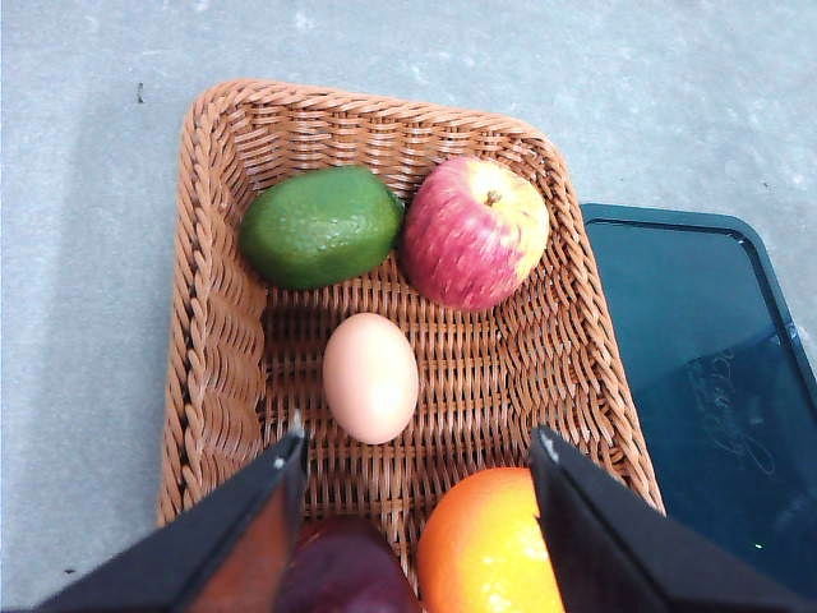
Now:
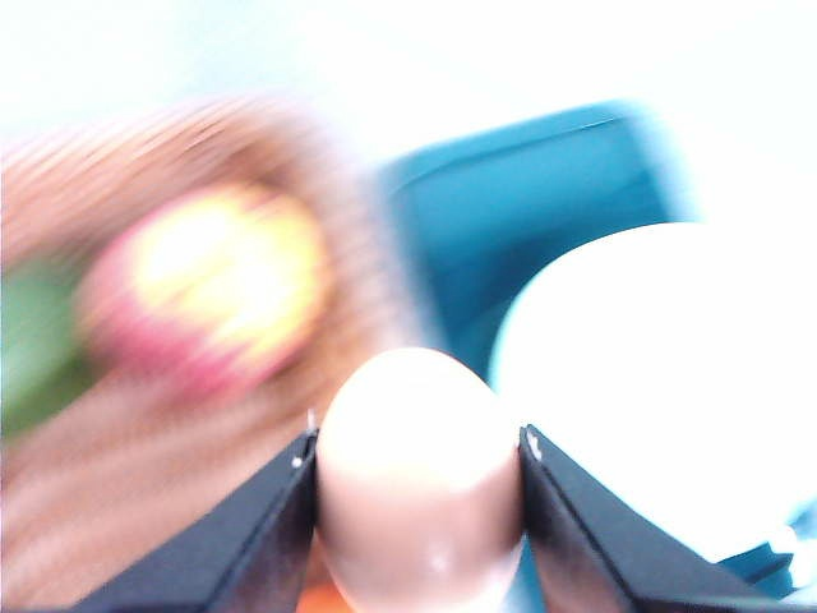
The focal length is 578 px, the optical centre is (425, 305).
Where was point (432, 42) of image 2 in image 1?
[606, 143]
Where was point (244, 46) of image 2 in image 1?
[481, 107]
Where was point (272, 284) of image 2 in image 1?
[540, 222]
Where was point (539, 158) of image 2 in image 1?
[676, 239]
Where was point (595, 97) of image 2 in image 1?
[717, 213]
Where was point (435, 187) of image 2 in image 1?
[601, 234]
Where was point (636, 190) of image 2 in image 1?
[745, 283]
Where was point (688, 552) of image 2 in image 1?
on the gripper
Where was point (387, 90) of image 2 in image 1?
[573, 163]
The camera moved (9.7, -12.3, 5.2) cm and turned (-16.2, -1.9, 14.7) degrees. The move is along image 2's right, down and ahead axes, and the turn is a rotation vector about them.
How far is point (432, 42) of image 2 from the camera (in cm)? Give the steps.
In image 1: (606, 143)
Lens distortion: small
Corrected for the turn = (606, 143) rotated by (16.2, 1.9, -14.7) degrees = (578, -109)
Shift in y = -109 - 42 = -151 px
Pixels from centre = -109 - 305 = -414 px
Depth = (focal length · move down - pixels from centre · move ahead) / shift = (578 · (-12.3) - (-414) · 5.2) / (-151) = (-7109.4 - (-2152.8)) / (-151) = -4956.6 / (-151) = 32.8 cm
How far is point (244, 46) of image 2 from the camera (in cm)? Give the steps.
In image 1: (481, 107)
Lens distortion: small
Corrected for the turn = (481, 107) rotated by (16.2, 1.9, -14.7) degrees = (427, -113)
Shift in x = 427 - 244 = 183 px
Pixels from centre = 427 - 425 = 2 px
Depth = (focal length · move right - pixels from centre · move ahead) / shift = (578 · 9.7 - 2 · 5.2) / 183 = (5606.6 - 10.4) / 183 = 5596.2 / 183 = 30.6 cm
